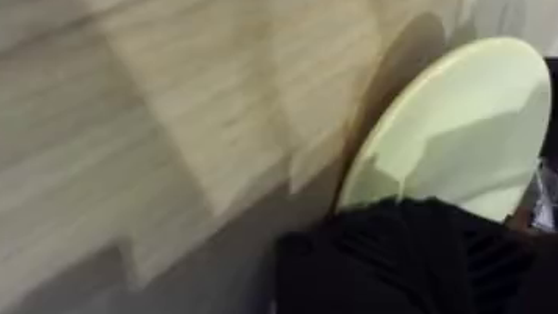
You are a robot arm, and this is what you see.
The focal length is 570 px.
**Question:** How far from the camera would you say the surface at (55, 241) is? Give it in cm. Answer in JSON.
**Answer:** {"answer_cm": 8.8}

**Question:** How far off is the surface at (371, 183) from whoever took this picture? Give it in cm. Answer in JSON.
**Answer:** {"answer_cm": 18.6}

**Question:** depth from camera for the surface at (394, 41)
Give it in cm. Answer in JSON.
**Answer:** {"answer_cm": 18.3}

